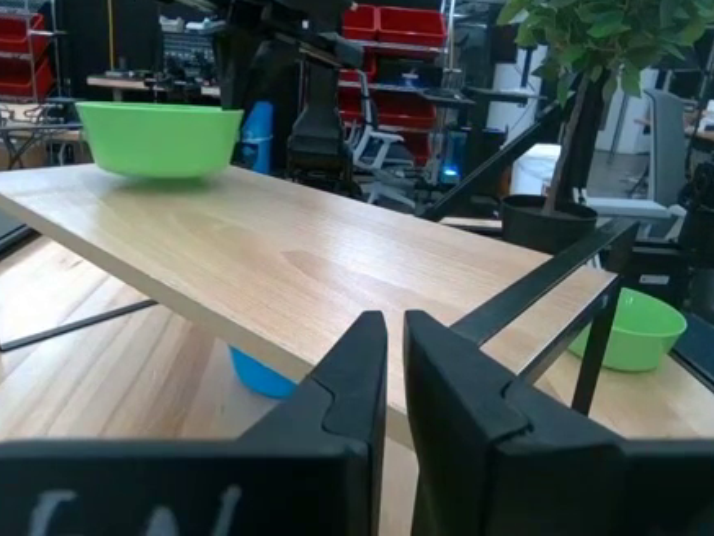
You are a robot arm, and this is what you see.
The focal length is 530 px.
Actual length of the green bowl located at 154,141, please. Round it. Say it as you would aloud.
Ten centimetres
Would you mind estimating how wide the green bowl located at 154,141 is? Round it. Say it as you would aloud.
Five centimetres
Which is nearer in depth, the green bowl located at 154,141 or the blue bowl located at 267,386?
The green bowl
